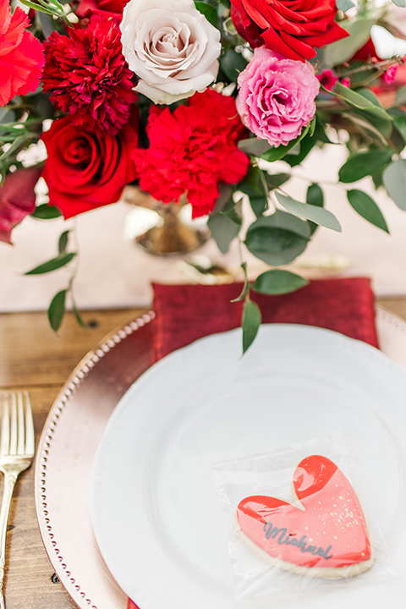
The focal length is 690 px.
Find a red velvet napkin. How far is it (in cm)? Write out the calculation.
Pixel: (284, 308)
Opposite edges: (157, 315), (372, 304)
Size in pixels = √((372 − 157)² + (315 − 304)²) = 215 px
Physical size ≈ 18.9 cm
Depth = focal length × physical size ÷ size in pixels = 690 × 18.9 ÷ 215 = 60.7 cm
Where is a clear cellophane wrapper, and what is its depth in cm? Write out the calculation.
Pixel: (301, 525)
Opposite edges: (259, 456), (345, 600)
Size in pixels = √((345 − 259)² + (600 − 456)²) = 168 px
Physical size ≈ 11.3 cm
Depth = focal length × physical size ÷ size in pixels = 690 × 11.3 ÷ 168 = 46.4 cm
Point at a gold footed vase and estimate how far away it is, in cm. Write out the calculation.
Pixel: (162, 225)
Opposite edges: (122, 200), (202, 244)
Size in pixels = √((202 − 122)² + (244 − 200)²) = 91 px
Physical size ≈ 9.8 cm
Depth = focal length × physical size ÷ size in pixels = 690 × 9.8 ÷ 91 = 74.3 cm
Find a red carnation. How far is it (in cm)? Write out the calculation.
Pixel: (193, 151)
Opposite edges: (157, 199), (230, 97)
Size in pixels = √((230 − 157)² + (199 − 97)²) = 125 px
Physical size ≈ 8.8 cm
Depth = focal length × physical size ÷ size in pixels = 690 × 8.8 ÷ 125 = 48.6 cm
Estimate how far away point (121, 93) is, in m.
0.465
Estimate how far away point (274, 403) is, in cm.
54.7
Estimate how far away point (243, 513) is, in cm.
47.1
